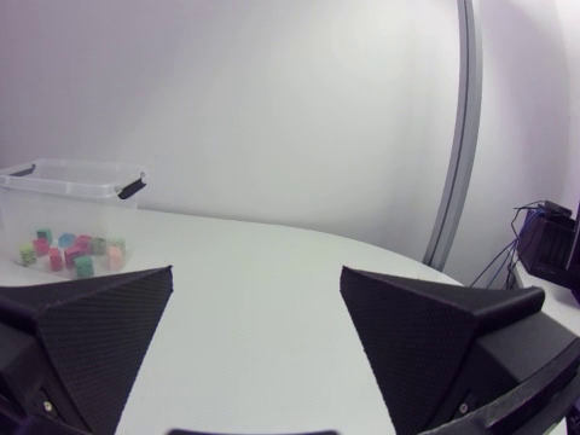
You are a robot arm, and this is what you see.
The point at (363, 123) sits 77.6 centimeters from the camera.
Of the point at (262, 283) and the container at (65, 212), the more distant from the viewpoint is the point at (262, 283).
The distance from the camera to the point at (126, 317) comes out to 6.3 centimeters.
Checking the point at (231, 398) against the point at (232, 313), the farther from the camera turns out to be the point at (232, 313).
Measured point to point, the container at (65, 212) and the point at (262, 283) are 35.8 centimeters apart.
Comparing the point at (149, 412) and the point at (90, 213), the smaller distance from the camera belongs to the point at (149, 412).
